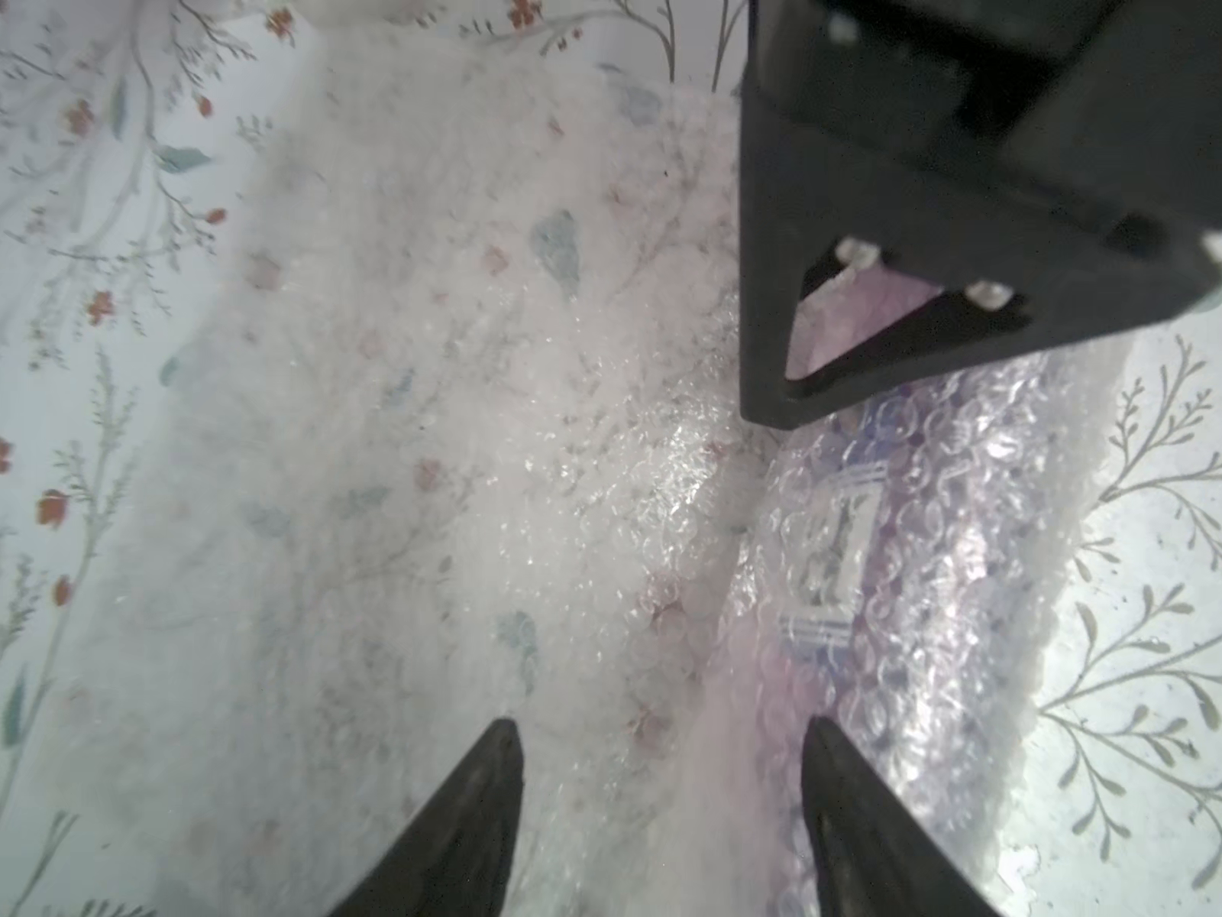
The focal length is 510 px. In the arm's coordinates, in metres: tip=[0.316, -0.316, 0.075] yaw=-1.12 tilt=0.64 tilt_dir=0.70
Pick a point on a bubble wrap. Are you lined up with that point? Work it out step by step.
Bubble wrap: pixel (447, 398)
Going straight down, the gripper lands at: (708, 663)
Error right in the picture: about -0.092 m
Error up in the picture: about 0.081 m
Picture right, in the arm's axes = (cos(yaw), sin(yaw)) = (cos(-1.12), sin(-1.12)) = (0.436, -0.900)
Picture up, in the arm's axes = (-sin(yaw), cos(yaw)) = (0.900, 0.436)
Move = error right * picture right + error up * picture up = -0.092 * (0.436, -0.900) + 0.081 * (0.900, 0.436) = (0.033, 0.118) m
New position = tip + move = (0.316, -0.316) + (0.033, 0.118) = (0.349, -0.198) m
Distance to move = sqrt(0.033^2 + 0.118^2) = 0.123 m
Lined up (within 0.02 m)? 0.123 >= 0.02, so no
